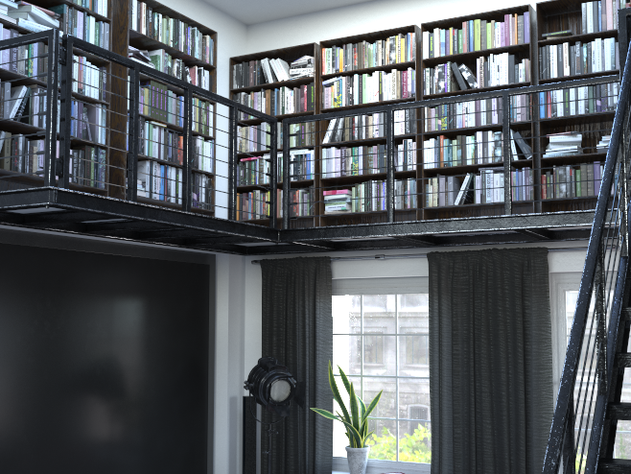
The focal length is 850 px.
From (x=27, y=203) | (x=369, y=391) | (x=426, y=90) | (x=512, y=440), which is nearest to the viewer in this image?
(x=27, y=203)

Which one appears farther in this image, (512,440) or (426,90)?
(426,90)

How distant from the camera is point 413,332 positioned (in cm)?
686

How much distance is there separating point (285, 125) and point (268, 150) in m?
0.85

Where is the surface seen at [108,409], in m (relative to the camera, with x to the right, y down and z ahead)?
(-1.49, 1.24, 6.14)

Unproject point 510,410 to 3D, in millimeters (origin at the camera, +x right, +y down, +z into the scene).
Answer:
(1431, 1268, 6176)

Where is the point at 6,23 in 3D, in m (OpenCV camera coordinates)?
(-1.80, -1.24, 5.01)

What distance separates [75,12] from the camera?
5514 millimetres

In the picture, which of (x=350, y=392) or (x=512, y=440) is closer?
(x=512, y=440)

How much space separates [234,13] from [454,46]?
2096 mm

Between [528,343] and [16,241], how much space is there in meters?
3.62

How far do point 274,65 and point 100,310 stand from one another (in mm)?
2580

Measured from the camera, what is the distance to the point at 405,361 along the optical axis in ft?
22.6

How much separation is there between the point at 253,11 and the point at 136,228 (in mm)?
2735

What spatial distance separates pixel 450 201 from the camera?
20.9 ft

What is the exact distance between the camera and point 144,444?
21.2 feet

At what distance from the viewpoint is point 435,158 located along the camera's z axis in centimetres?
646

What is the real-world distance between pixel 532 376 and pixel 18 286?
3588 mm

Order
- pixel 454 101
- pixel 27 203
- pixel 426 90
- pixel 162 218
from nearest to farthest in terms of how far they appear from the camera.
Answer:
1. pixel 27 203
2. pixel 162 218
3. pixel 454 101
4. pixel 426 90

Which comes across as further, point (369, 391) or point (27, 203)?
point (369, 391)

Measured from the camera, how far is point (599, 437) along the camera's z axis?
2.82 meters

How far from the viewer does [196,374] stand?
704 cm

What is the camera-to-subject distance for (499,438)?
620 centimetres
